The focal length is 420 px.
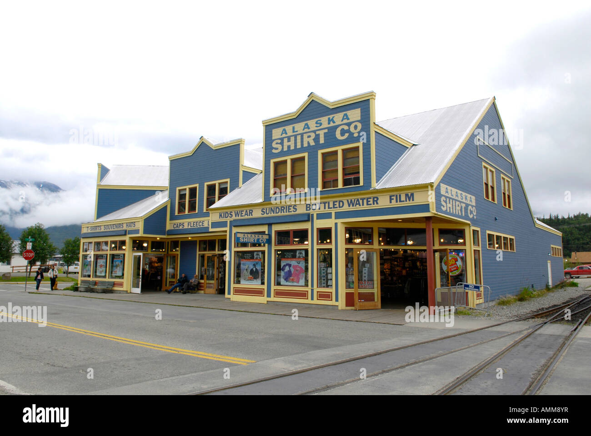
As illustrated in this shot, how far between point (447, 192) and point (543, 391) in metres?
11.5

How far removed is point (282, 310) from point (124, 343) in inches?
343

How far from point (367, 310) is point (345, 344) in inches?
303

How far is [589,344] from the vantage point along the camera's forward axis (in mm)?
10648

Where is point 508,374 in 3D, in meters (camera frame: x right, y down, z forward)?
(3.80, 2.80, 7.45)

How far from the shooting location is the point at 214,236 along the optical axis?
27438 millimetres

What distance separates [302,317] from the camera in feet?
53.0

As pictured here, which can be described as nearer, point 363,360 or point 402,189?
point 363,360

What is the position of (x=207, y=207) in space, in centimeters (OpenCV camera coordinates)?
(-580, -67, 2733)

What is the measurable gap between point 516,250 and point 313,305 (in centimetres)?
1522

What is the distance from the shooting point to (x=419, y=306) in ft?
64.5

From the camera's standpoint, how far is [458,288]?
57.6 ft

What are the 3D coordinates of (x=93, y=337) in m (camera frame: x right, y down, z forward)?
(-5.37, 3.17, 11.08)

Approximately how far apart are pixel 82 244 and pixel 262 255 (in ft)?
62.0

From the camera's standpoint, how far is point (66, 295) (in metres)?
27.0

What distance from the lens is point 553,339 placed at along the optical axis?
37.9ft

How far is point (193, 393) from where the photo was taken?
605 cm

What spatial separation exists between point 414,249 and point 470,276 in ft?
8.86

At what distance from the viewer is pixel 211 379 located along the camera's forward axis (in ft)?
22.6
